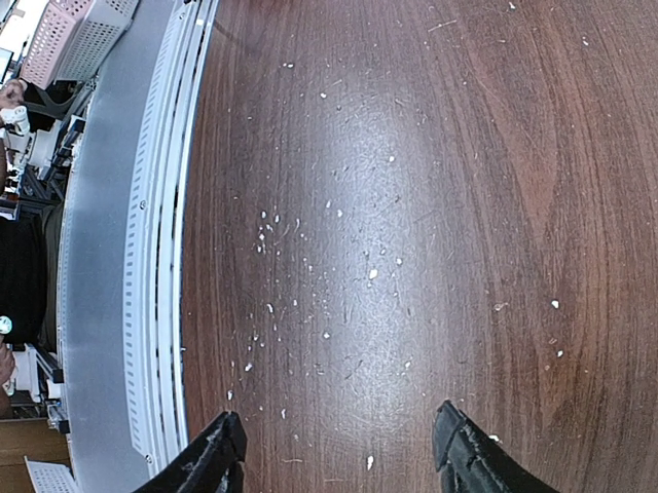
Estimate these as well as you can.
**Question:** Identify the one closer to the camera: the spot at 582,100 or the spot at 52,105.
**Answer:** the spot at 582,100

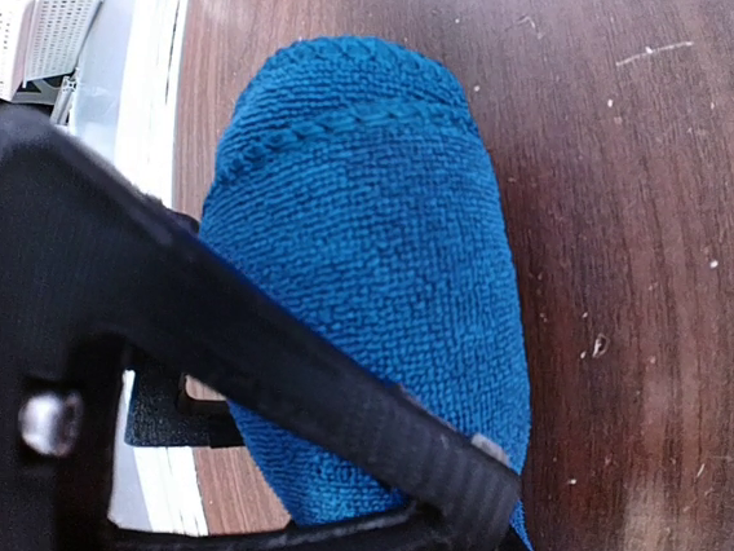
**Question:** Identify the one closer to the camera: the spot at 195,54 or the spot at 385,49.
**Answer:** the spot at 385,49

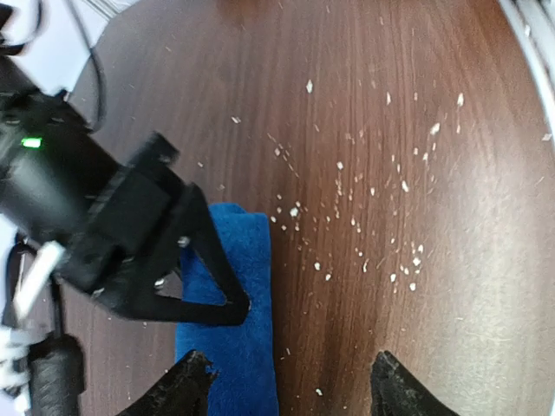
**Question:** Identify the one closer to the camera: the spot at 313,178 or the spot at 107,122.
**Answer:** the spot at 313,178

